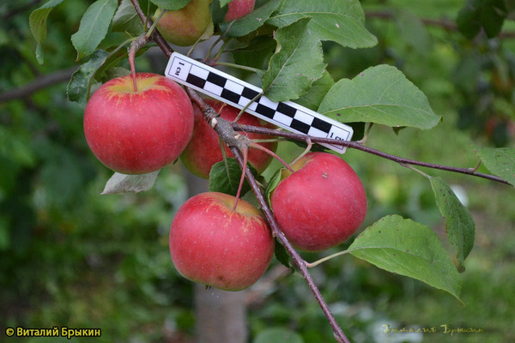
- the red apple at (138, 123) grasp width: 5.7 cm
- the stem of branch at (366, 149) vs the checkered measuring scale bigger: the stem of branch
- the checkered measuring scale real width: 1.5 cm
